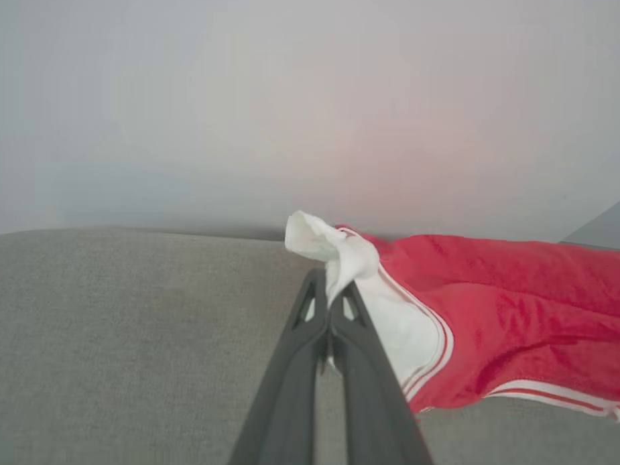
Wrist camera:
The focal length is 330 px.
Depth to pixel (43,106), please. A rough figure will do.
0.36 meters
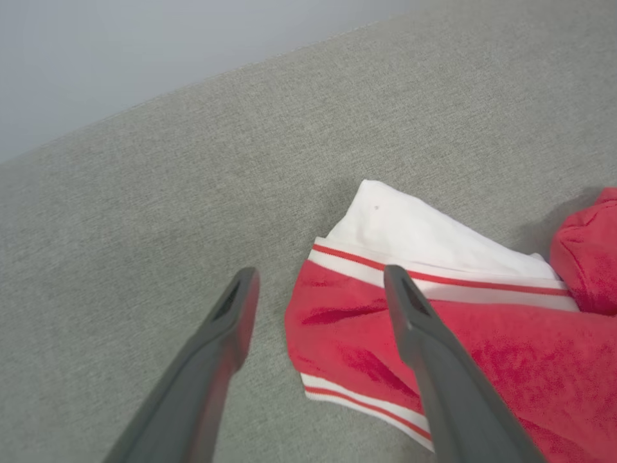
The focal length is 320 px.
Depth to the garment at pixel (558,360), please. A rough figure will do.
0.14 meters
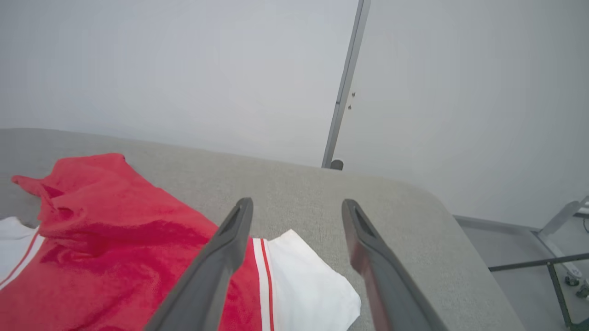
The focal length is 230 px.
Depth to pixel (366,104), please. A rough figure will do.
0.70 meters
